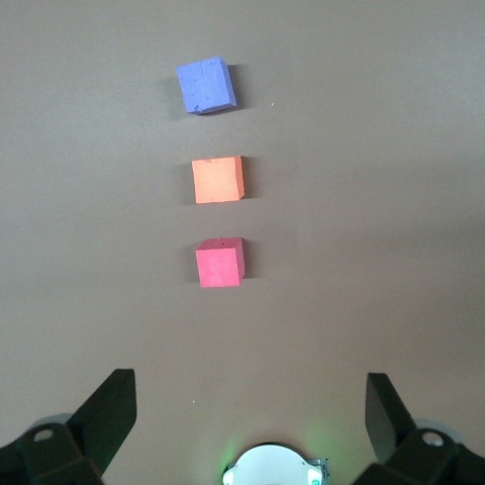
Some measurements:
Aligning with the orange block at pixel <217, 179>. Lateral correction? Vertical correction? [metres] Go 0.071 m left and 0.122 m up.
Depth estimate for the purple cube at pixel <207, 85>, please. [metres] Its depth is about 0.511 m.
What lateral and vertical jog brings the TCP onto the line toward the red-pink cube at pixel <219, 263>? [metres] Adjust 0.073 m left and 0.002 m up.
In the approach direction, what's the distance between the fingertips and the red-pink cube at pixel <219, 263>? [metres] Approx. 0.416 m.
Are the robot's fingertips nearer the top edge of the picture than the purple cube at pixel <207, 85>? No.
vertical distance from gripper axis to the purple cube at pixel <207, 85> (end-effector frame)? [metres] Jog 0.242 m up.
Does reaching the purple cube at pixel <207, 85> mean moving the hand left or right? Going by the photo, left.
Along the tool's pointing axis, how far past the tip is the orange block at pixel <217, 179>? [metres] Estimated 0.389 m.
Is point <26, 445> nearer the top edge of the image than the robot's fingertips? No.
